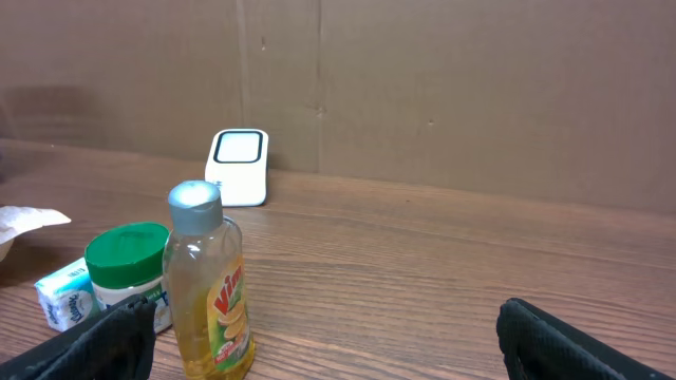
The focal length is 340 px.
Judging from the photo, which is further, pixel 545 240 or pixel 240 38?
pixel 240 38

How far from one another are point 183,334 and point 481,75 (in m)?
0.522

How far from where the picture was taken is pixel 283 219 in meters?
0.499

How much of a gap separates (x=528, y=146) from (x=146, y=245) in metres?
0.558

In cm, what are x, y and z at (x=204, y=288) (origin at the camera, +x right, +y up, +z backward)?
(-8.4, -6.4, -21.9)

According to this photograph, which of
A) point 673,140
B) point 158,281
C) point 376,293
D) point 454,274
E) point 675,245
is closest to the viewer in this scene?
point 158,281

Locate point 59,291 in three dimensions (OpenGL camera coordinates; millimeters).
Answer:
(-230, -86, -283)

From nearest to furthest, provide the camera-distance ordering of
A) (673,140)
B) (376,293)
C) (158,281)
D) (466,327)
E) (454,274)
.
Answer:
(158,281) < (466,327) < (376,293) < (454,274) < (673,140)

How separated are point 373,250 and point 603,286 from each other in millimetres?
264

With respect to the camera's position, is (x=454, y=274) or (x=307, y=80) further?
(x=307, y=80)

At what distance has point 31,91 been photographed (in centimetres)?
73.8

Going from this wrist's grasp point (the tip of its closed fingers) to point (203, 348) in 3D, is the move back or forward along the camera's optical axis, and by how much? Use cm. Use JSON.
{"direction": "forward", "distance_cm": 14.5}

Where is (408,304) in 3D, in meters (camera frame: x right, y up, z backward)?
(0.076, -0.120, -0.352)

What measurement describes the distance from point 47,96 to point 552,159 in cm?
100.8

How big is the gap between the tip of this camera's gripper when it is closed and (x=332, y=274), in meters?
0.302

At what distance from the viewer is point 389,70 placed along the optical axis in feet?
1.824

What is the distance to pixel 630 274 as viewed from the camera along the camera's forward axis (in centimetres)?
40.5

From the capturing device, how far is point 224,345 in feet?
0.796

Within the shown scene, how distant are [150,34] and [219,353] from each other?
60.8 centimetres

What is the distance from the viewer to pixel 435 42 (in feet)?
1.722

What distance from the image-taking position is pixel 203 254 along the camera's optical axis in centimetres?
21.4

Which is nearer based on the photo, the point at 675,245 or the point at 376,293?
the point at 376,293

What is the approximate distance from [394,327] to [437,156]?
351 millimetres

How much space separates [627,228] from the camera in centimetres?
50.5

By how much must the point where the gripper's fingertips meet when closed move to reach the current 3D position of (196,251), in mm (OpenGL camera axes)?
(-86, -4, -118)

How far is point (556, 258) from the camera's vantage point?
0.431m

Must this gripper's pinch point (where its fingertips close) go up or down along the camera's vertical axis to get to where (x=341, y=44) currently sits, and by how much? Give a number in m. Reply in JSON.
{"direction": "up", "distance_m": 0.269}
